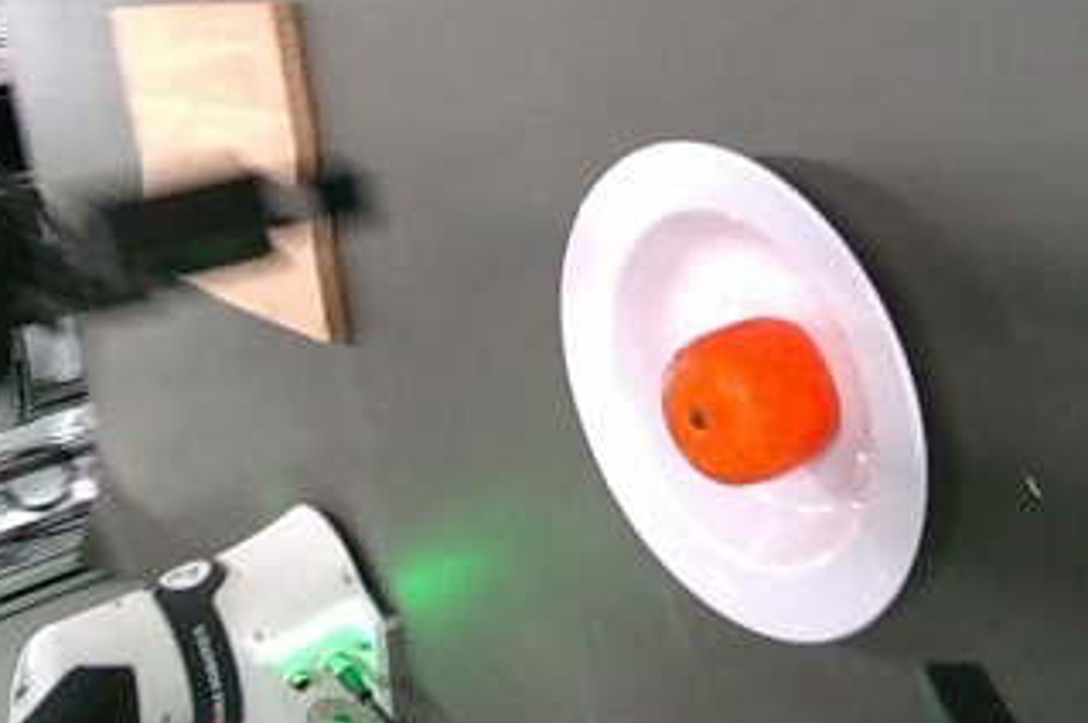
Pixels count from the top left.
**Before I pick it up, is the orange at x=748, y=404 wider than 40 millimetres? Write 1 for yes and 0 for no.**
1

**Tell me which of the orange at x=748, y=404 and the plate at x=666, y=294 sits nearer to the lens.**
The orange.

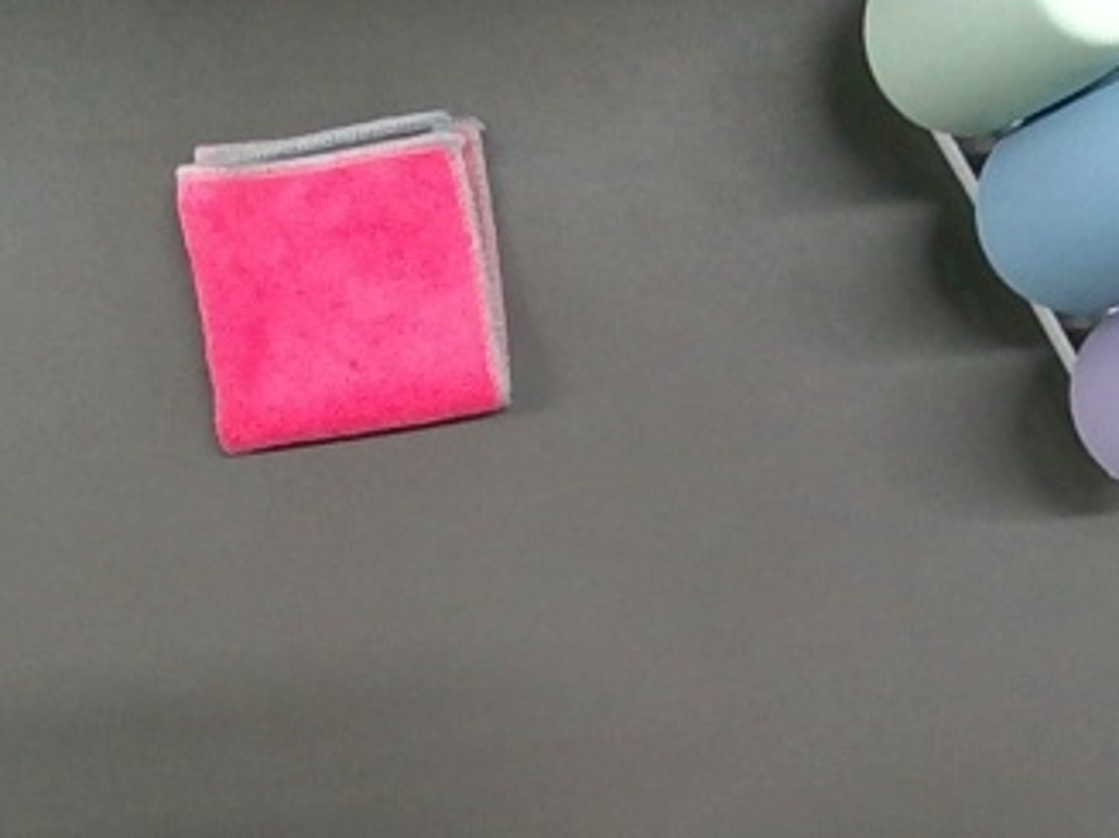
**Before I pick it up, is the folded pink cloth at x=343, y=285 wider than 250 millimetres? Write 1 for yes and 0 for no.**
0

